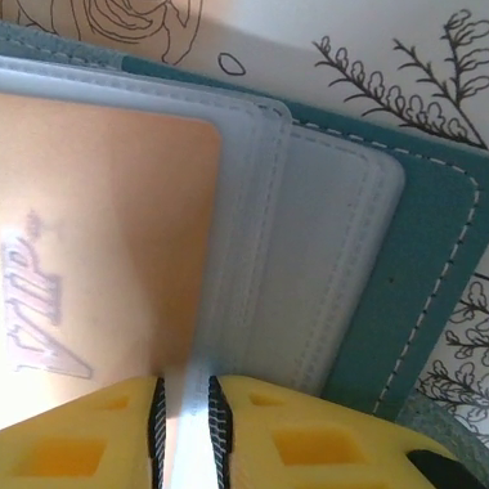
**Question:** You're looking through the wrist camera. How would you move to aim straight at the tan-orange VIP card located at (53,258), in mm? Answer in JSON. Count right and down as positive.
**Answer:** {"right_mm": -23, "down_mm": -29}

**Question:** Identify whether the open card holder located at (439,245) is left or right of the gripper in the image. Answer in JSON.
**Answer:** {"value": "right"}

